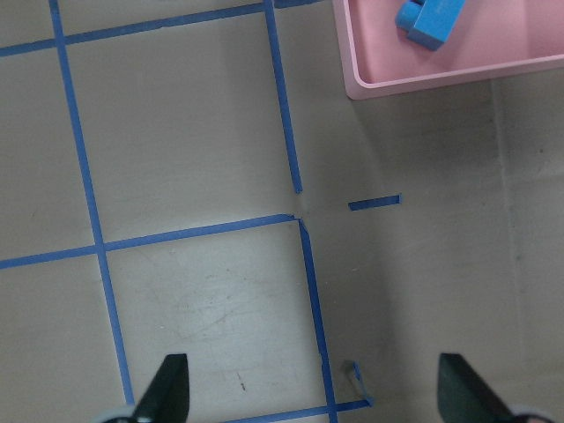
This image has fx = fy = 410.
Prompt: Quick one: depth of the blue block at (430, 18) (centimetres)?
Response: Around 43.5cm.

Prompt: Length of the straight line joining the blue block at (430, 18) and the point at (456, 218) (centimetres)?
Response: Straight line: 22.4cm.

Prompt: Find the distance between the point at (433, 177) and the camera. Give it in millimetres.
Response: It's 480mm away.

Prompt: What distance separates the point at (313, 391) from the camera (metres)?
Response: About 0.507m.

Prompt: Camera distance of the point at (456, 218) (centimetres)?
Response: Depth: 48.5cm.

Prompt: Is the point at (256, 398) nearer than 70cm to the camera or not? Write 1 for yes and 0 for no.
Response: 1

